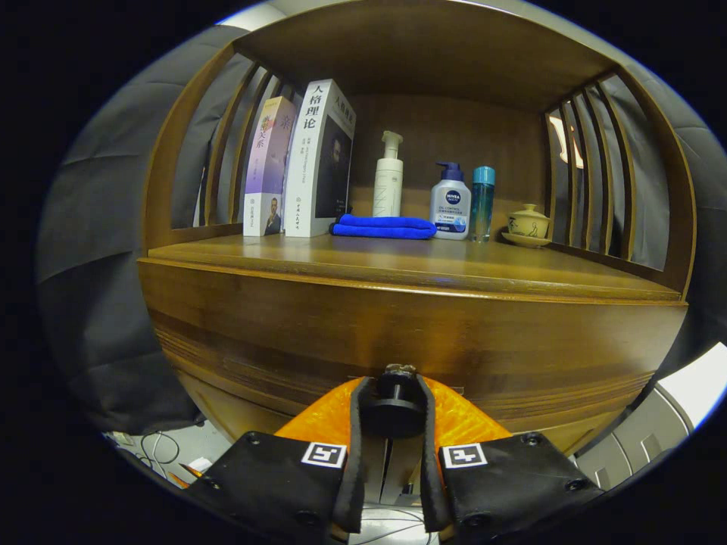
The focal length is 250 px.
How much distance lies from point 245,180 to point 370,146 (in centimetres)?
26.5

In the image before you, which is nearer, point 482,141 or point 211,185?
point 211,185

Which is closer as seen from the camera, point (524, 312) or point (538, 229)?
point (524, 312)

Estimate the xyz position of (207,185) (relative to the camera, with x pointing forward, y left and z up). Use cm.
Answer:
(27.0, 21.8, 13.7)

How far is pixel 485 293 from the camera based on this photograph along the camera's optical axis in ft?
0.416

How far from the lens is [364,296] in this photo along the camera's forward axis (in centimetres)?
14.0

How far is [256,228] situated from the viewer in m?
0.303

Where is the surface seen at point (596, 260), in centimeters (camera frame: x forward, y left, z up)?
(22.9, -31.8, 2.4)

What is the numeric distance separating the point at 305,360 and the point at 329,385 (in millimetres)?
27

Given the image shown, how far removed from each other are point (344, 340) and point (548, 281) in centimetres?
13.8

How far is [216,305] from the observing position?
16.9cm

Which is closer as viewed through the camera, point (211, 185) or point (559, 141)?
point (211, 185)

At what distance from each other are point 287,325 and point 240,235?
0.236 m

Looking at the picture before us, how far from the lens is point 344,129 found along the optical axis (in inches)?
13.64

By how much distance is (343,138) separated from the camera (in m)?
0.350

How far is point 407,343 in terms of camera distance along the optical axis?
0.460 ft

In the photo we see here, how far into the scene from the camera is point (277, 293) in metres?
0.152

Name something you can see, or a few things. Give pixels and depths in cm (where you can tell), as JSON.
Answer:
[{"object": "dark drawer knob", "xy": [393, 397]}, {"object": "saucer", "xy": [526, 241], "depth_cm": 33.4}]
